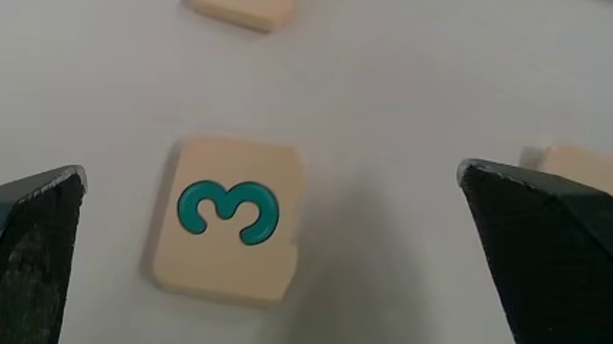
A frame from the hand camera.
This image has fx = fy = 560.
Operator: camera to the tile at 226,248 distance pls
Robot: About 11.2 cm.
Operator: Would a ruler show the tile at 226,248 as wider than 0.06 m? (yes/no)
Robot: No.
